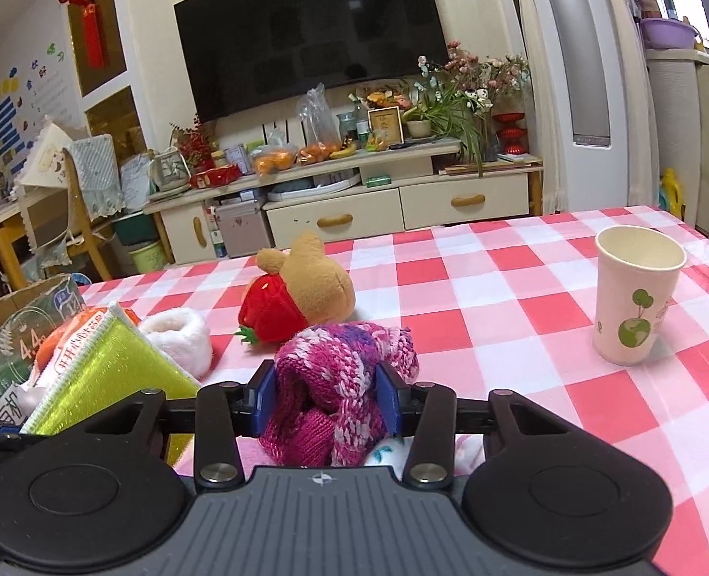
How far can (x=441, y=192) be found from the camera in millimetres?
1328

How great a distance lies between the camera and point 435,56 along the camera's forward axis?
128.8 centimetres

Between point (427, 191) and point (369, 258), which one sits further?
point (427, 191)

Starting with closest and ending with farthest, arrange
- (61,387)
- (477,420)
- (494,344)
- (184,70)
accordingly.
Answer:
(477,420) → (61,387) → (494,344) → (184,70)

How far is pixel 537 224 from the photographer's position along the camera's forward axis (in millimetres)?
442

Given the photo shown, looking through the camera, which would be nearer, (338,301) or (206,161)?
(338,301)

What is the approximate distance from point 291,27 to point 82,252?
1.492 meters

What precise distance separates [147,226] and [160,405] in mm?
1822

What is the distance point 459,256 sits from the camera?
1.322ft

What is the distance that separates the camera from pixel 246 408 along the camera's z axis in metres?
0.096

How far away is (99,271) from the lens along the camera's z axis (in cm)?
149.3

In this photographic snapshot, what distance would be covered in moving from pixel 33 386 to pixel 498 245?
50.1cm

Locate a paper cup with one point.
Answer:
[635, 305]

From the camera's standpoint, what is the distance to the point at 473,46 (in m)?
1.286

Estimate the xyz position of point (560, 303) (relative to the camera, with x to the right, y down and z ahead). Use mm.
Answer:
(187, 14, 286)

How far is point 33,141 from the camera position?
5.280ft

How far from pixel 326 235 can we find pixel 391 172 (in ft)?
1.187

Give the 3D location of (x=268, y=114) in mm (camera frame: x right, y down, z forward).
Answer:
(-393, -815, 1515)

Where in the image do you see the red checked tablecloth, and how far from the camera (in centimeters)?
[513, 290], 32.0 centimeters
